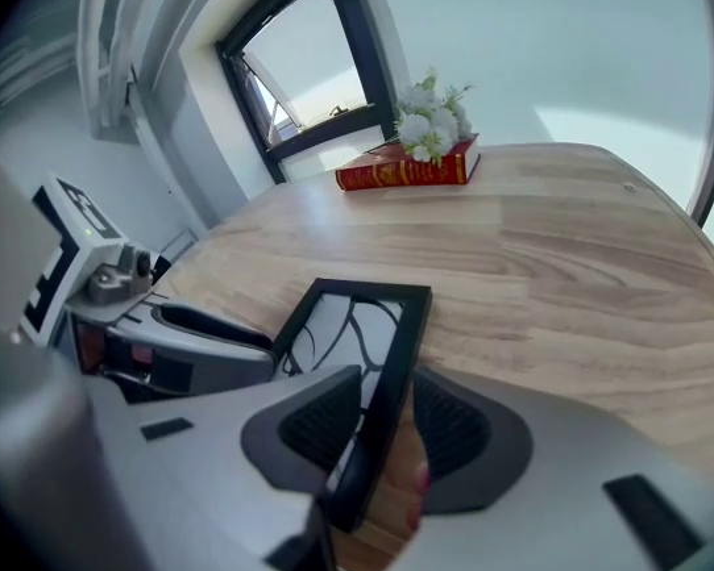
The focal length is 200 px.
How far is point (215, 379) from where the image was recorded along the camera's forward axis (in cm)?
10.2

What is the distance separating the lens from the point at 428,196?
267 mm

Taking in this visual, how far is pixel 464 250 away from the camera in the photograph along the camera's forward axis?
0.170m

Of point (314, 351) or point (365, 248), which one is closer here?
point (314, 351)

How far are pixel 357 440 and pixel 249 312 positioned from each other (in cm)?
18.7

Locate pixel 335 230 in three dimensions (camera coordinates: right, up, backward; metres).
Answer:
(-0.034, 0.081, -0.291)

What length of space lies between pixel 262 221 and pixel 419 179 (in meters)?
0.406

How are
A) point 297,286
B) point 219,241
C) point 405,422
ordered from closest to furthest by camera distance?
point 405,422
point 297,286
point 219,241

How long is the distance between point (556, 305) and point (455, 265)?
0.292 ft

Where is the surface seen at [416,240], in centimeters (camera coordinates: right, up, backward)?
(6.5, 5.0, -20.7)

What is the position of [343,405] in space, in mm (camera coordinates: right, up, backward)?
(-8, -59, -92)

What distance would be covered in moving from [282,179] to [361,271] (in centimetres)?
137.9

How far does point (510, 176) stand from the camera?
9.12 inches

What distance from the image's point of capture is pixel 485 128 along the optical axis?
581 millimetres

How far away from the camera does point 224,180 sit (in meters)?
1.118

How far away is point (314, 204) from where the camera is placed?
0.426 metres

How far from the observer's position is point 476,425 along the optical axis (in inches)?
2.14

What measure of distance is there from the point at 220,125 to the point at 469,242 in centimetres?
146.3

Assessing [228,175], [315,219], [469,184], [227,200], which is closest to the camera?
[469,184]

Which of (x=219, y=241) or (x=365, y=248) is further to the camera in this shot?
(x=219, y=241)

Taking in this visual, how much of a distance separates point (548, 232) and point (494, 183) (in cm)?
14.0

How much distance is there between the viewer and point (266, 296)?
238 mm

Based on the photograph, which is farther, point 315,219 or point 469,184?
point 315,219
